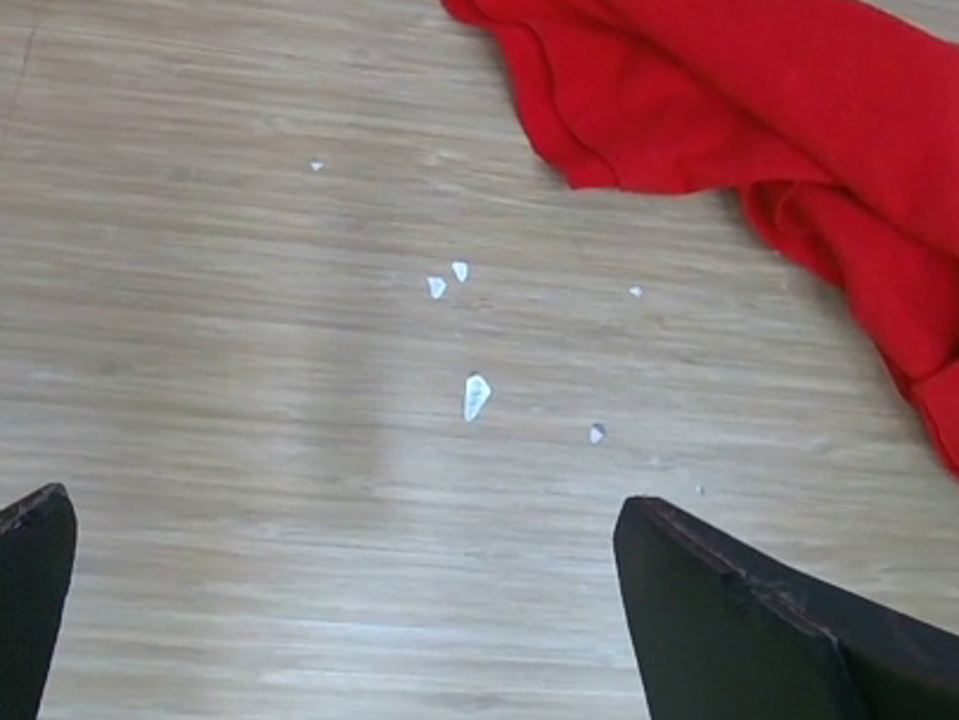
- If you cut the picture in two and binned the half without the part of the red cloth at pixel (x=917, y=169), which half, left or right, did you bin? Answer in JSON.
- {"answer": "left"}
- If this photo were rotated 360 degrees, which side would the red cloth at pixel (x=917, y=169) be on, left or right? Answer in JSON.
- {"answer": "right"}
